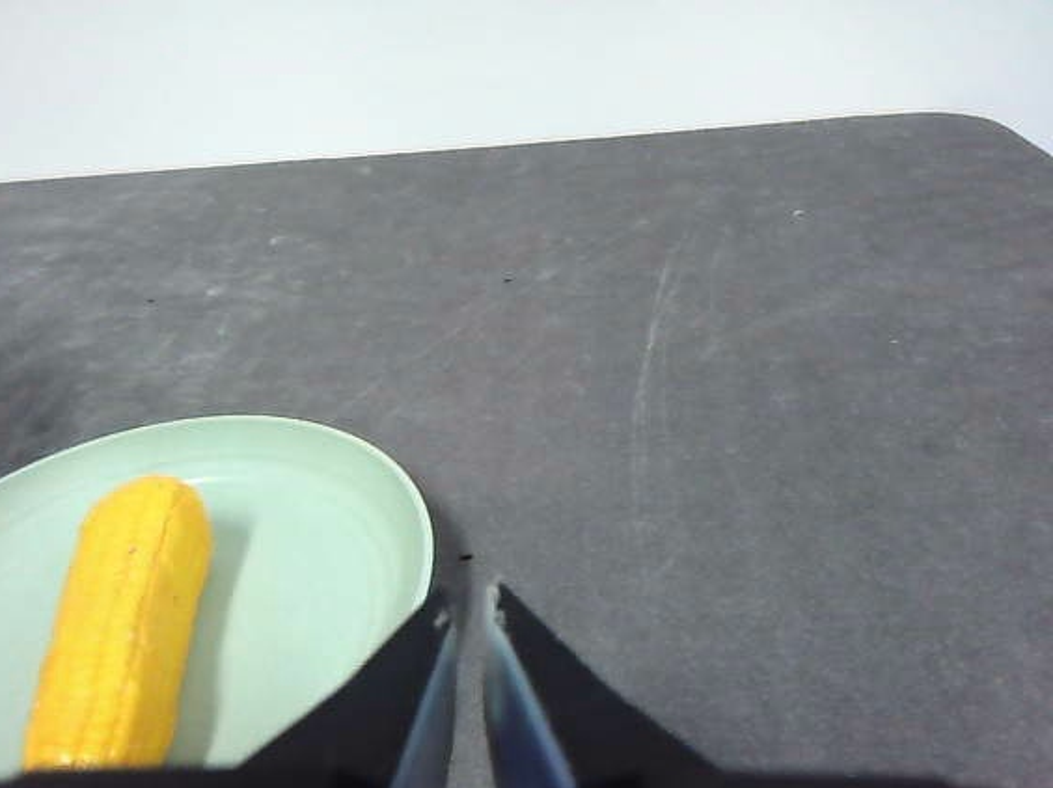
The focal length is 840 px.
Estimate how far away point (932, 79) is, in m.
0.704
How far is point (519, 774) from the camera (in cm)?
9.6
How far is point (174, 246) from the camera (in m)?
0.620
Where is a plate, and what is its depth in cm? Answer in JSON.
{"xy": [321, 529], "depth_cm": 32.5}
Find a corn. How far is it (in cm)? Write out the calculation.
Location: (107, 699)
Endpoints: (58, 615), (190, 642)
Size in the image = √((190 − 58)² + (642 − 615)²) = 135 px
Physical size ≈ 3.9 cm
Depth = focal length × physical size ÷ size in the image = 840 × 3.9 ÷ 135 = 24.3 cm
